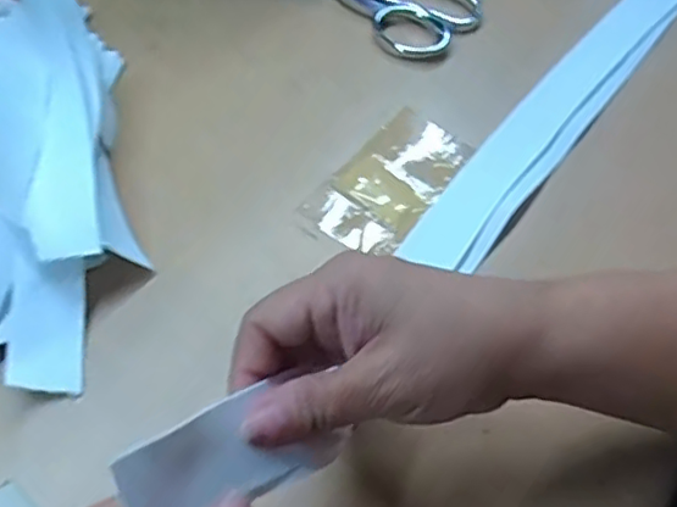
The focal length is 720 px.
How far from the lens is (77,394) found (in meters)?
0.328

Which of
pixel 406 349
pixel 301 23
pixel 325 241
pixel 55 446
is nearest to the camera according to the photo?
pixel 406 349

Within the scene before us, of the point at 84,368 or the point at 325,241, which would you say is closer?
the point at 84,368

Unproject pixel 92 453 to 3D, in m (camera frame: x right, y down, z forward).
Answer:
(-0.106, 0.087, 0.317)

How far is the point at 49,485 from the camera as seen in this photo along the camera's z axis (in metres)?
0.309

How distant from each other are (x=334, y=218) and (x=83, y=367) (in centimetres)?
14.2

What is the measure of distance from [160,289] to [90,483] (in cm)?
9.5

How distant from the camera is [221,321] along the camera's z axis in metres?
0.354

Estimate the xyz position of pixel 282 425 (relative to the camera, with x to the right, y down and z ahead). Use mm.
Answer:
(-18, 56, 236)

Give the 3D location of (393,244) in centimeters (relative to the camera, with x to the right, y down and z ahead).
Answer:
(2.9, -0.5, 37.6)

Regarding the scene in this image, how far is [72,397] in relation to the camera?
32.7cm

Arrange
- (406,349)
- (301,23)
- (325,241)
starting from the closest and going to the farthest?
(406,349) < (325,241) < (301,23)

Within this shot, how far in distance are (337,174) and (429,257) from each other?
7.1cm

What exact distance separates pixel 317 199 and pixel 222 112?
0.085 meters

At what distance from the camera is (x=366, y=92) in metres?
0.434

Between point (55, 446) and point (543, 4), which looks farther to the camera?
point (543, 4)

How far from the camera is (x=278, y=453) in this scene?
0.785 feet

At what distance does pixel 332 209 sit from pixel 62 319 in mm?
143

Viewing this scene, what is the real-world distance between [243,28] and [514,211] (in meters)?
0.215

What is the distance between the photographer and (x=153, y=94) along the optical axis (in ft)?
1.424

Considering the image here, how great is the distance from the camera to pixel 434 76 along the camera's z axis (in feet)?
1.464

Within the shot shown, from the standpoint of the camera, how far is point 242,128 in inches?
16.44

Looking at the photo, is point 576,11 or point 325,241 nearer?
point 325,241
